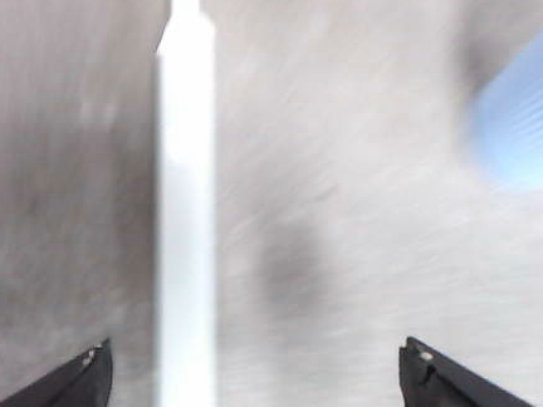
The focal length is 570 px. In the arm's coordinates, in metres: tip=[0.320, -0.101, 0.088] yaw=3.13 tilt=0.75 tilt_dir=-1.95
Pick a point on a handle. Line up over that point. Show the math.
Handle: at (186, 258)
Going straight down, the gripper lands at: (192, 386)
Offset right in the picture ≈ -0.004 m
Offset up in the picture ≈ 0.047 m
Picture right, in the arm's axes = (cos(yaw), sin(yaw)) = (cos(3.13), sin(3.13)) = (-1.000, 0.012)
Picture up, in the arm's axes = (-sin(yaw), cos(yaw)) = (-0.012, -1.000)
Move = offset right × picture right + offset up × picture up = -0.004 × (-1.000, 0.012) + 0.047 × (-0.012, -1.000) = (0.003, -0.047) m
Target = tip + move = (0.320, -0.101) + (0.003, -0.047) = (0.323, -0.148) m
Distance to move = √(0.003² + (-0.047)²) = 0.047 m
Lined up to begin with (within 0.02 m)? 0.047 ≥ 0.02, so no
